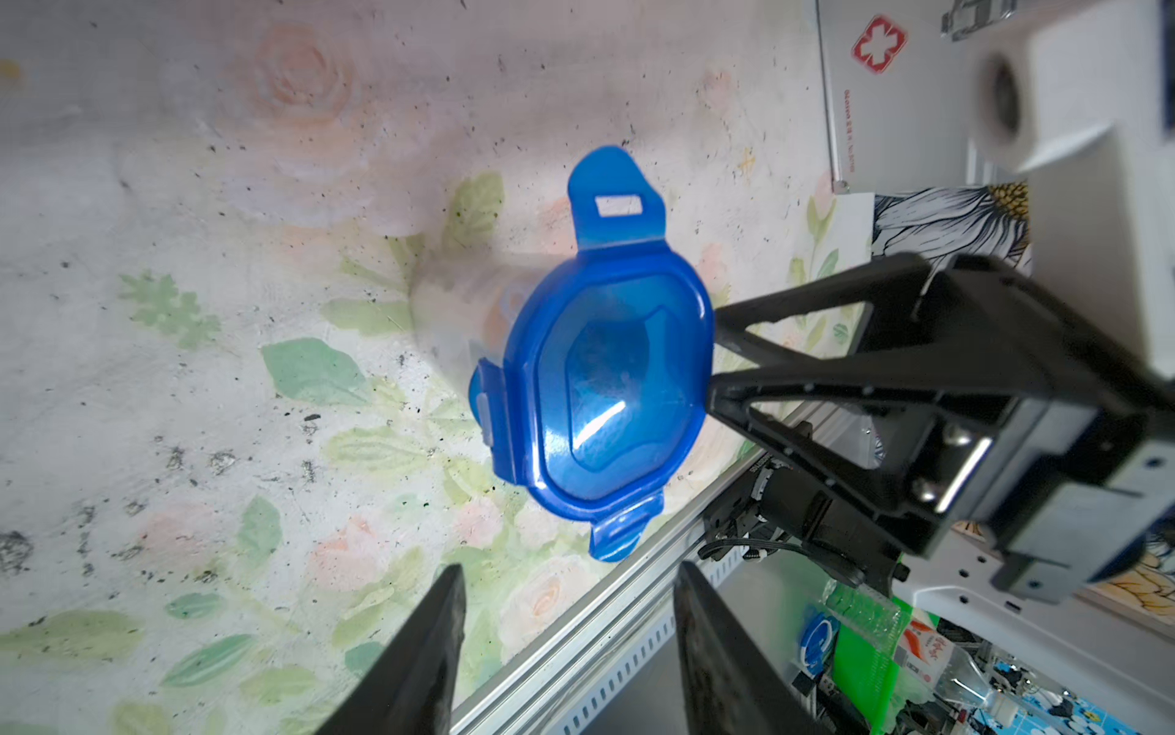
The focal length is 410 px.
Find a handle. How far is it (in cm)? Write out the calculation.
Position in the image: (606, 228)
Edge pixels: (570, 201), (654, 190)
Size in pixels = √((654 - 570)² + (201 - 190)²) = 85 px
True size ≈ 2.7 cm
Distance from the camera = focal length · true size / size in pixels = 410 · 2.7 / 85 = 13.0 cm
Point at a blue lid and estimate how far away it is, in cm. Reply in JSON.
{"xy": [589, 404], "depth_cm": 12.8}
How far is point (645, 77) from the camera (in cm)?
28.5
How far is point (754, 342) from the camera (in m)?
0.180
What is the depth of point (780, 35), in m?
0.353
